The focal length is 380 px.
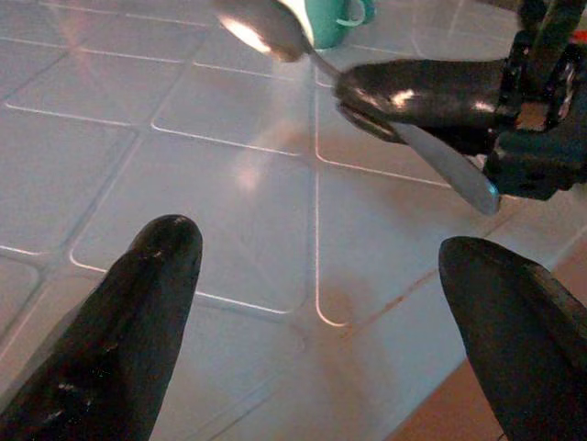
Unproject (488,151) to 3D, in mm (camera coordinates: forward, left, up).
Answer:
(153, -80, 27)

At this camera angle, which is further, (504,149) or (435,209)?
(435,209)

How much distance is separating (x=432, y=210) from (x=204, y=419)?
0.470ft

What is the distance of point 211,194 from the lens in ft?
0.628

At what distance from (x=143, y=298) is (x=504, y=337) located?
0.070 m

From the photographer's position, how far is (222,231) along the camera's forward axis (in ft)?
0.565

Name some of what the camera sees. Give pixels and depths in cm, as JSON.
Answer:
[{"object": "spoon", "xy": [266, 24], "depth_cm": 19.5}]

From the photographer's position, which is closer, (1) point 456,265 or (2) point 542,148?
(1) point 456,265

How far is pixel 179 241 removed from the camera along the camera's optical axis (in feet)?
0.280

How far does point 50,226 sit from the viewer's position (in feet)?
0.550

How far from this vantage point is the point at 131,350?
0.203ft

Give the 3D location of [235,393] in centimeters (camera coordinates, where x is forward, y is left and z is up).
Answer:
(12.0, 1.9, -5.7)

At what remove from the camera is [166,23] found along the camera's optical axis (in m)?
0.384

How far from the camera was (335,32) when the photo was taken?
337mm

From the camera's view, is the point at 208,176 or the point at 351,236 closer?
the point at 351,236

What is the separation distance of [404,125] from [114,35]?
31.9 cm

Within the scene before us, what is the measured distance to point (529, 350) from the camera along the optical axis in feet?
0.218

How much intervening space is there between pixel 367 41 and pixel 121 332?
15.30 inches
